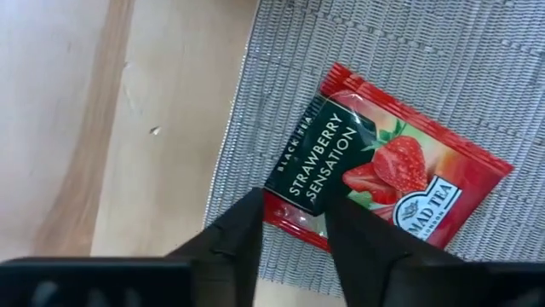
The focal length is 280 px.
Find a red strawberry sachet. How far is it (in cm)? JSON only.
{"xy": [370, 153], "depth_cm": 10.2}
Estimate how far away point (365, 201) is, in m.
0.104
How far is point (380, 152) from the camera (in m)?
0.102
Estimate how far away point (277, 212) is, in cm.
10.5
